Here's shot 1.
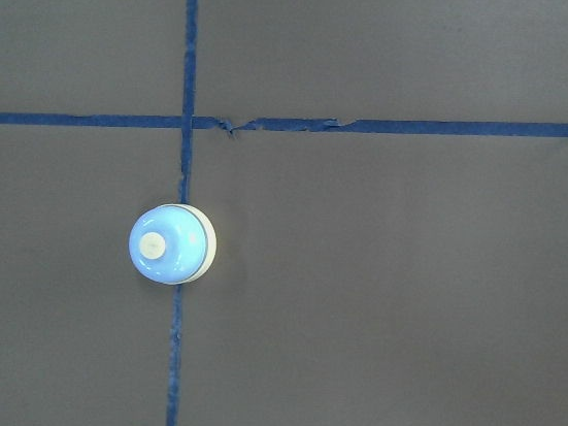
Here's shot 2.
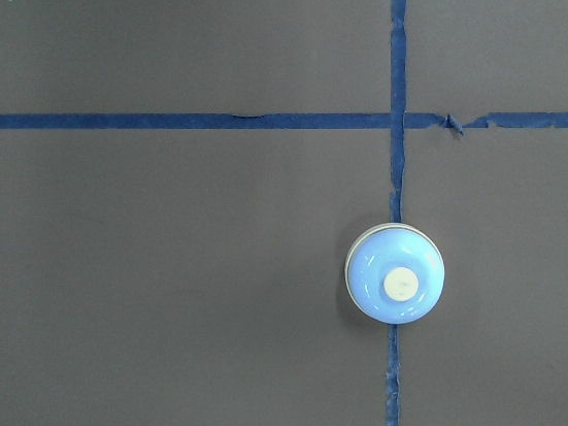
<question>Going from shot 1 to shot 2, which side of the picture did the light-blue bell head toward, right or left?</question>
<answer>right</answer>
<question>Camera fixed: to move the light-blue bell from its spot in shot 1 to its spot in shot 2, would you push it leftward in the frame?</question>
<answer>no</answer>
